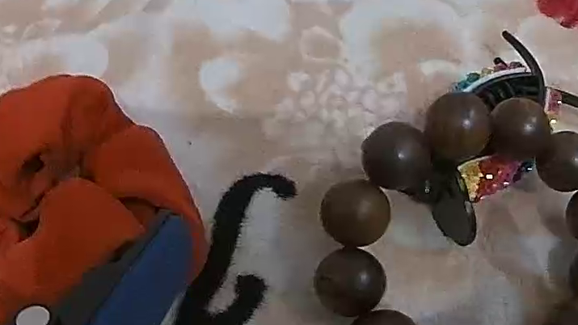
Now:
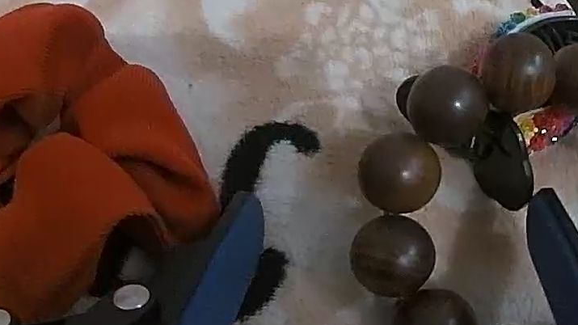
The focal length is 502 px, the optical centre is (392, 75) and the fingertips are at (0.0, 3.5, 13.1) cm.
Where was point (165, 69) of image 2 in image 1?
[166, 128]
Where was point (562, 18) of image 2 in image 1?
[515, 74]
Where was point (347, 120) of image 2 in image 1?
[320, 171]
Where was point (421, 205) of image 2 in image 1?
[374, 240]
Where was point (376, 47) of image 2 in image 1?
[349, 108]
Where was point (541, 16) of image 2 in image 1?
[495, 74]
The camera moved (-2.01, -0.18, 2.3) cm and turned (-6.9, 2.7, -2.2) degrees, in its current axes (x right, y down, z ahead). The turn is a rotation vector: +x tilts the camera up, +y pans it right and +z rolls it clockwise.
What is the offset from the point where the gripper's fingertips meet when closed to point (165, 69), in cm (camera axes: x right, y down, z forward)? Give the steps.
Match in image 1: (166, 128)
Lens distortion: too large to triangulate
Depth by eye ≈ 14.6 cm
Right of the camera ≈ -7.1 cm
Down from the camera ≈ -0.2 cm
From the fingertips = (right, down, depth) - fingertips = (-7.1, -0.2, 14.6) - (0.0, 3.5, 13.1) = (-7.1, -3.7, 1.5) cm
Would the fingertips close on that exact spot? no
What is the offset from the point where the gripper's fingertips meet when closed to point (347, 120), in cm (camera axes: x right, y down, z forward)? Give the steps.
Match in image 1: (320, 171)
Lens distortion: small
Without the rotation = (320, 171) rotated by (6.9, -2.7, 2.2) degrees = (294, 107)
Shift in x = 294 - 347 = -53 px
Pixels from centre = 294 - 392 = -98 px
Depth = (focal length · move right - pixels from centre · move ahead) / shift = (502 · (-2.01) - (-98) · 2.3) / (-53) = (-1009.02 - (-225.4)) / (-53) = -783.62 / (-53) = 14.8 cm
Right of the camera = (x - centre x) · depth / focal length = (347 - 392) · 14.8 / 502 = -1.3 cm
Down from the camera = (y - centre y) · depth / focal length = (120 - 75) · 14.8 / 502 = 1.3 cm
From the fingertips = (right, down, depth) - fingertips = (-1.3, 1.3, 14.8) - (0.0, 3.5, 13.1) = (-1.3, -2.2, 1.7) cm
Would the fingertips close on that exact spot? no
